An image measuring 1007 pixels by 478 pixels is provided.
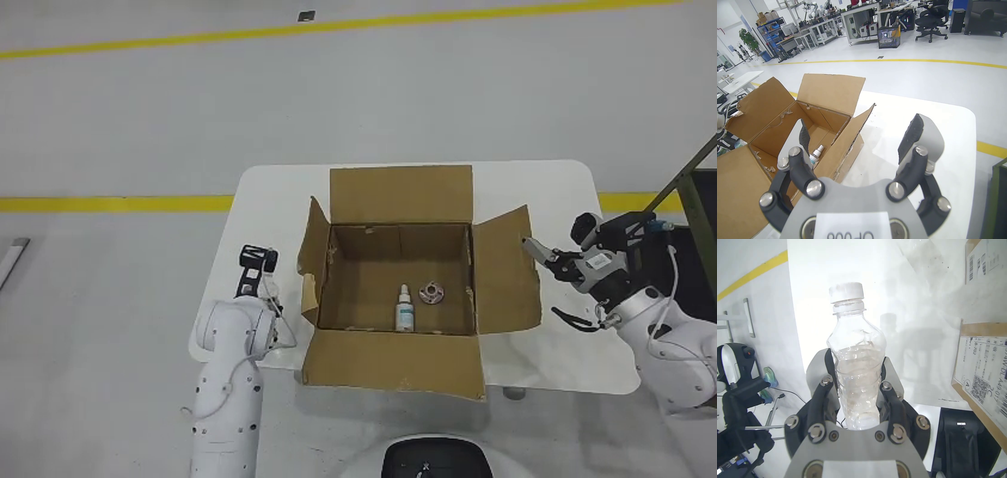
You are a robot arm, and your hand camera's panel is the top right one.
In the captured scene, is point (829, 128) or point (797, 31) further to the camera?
point (797, 31)

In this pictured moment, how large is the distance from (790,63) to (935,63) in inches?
166.70

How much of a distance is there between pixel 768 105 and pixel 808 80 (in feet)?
0.57

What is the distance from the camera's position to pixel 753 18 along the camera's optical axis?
4006 mm

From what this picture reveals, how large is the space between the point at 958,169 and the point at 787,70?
166.00 inches

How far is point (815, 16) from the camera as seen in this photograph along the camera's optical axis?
382.1 cm

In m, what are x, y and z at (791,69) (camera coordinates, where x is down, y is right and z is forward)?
(-1.427, -2.022, 3.245)

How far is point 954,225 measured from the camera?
0.21 metres

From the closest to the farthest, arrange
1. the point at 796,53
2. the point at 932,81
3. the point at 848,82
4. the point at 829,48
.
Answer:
the point at 848,82
the point at 932,81
the point at 829,48
the point at 796,53

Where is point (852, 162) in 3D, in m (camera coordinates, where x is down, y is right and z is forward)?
(0.161, -0.020, 0.379)

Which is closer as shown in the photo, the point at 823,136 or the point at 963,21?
the point at 823,136

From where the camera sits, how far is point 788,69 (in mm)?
3342

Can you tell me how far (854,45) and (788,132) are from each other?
3.60 metres

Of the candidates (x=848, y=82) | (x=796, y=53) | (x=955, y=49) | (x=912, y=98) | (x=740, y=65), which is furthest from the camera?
(x=740, y=65)

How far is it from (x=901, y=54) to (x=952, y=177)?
2.43 meters

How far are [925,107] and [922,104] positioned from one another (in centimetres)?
1.6

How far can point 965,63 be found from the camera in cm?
151.2

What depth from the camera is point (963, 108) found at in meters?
0.40

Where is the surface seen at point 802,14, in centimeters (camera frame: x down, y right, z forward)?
(-428.4, -231.2, 423.5)

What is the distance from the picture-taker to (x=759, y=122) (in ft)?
1.24

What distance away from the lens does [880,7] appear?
7.801ft

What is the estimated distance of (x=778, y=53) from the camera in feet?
13.71

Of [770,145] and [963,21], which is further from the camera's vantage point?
[963,21]
